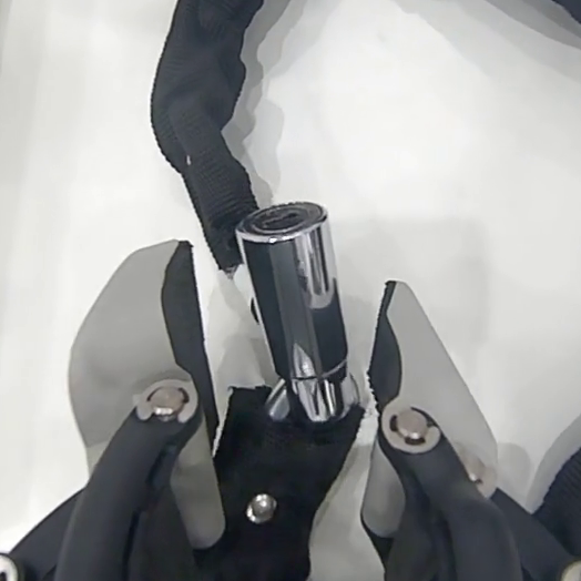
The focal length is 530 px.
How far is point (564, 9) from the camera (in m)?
0.14
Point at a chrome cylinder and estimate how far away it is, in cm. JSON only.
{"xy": [284, 241], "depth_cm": 10.3}
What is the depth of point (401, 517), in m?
0.08
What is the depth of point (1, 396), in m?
0.15
